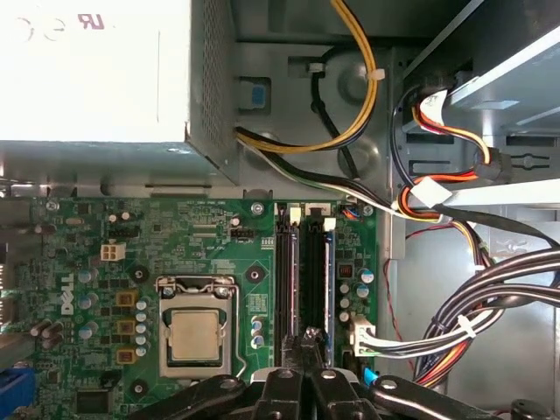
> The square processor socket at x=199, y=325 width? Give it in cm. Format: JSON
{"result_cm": 3.1}
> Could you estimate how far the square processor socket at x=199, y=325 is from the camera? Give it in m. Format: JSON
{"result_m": 0.221}
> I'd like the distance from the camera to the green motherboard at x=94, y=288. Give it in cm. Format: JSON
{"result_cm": 22.4}
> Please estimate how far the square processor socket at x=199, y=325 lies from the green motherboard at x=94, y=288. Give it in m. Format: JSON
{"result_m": 0.073}
